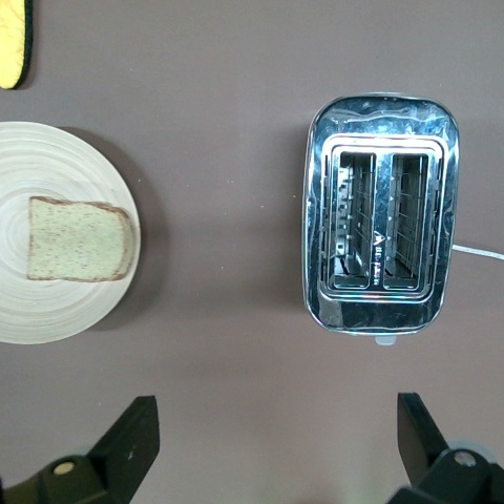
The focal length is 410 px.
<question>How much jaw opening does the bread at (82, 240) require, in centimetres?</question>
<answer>That'd be about 11.5 centimetres.</answer>
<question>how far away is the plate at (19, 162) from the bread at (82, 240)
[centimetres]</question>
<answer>Around 14.3 centimetres.</answer>
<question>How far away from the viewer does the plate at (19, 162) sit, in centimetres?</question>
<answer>I'd say 57.5 centimetres.</answer>
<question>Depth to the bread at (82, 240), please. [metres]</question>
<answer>About 0.580 metres from the camera.</answer>
